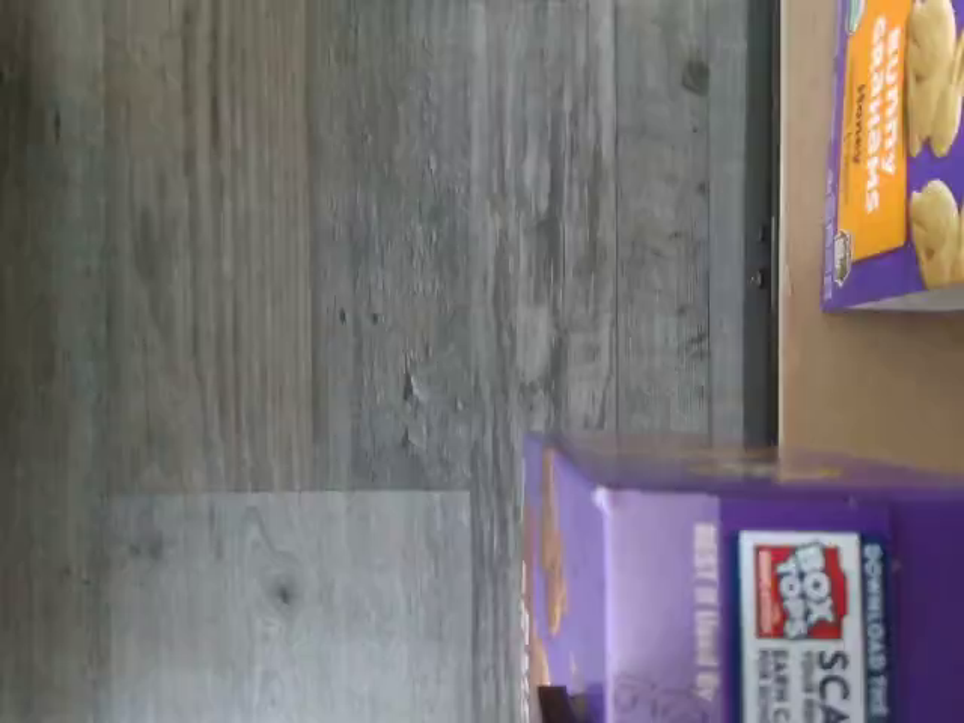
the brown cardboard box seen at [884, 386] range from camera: 39.4 centimeters.
